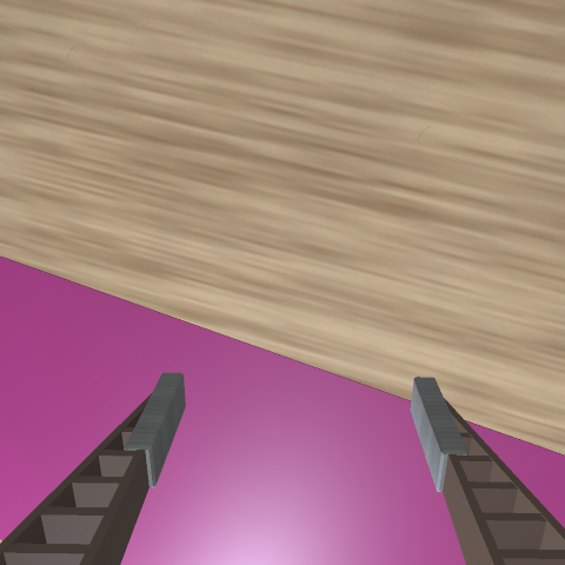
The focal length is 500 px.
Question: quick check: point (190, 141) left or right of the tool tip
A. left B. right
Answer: A.

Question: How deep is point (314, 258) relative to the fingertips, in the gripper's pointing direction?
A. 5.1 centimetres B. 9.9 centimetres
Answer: B.

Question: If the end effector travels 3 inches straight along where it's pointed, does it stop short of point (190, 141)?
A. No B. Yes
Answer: B.

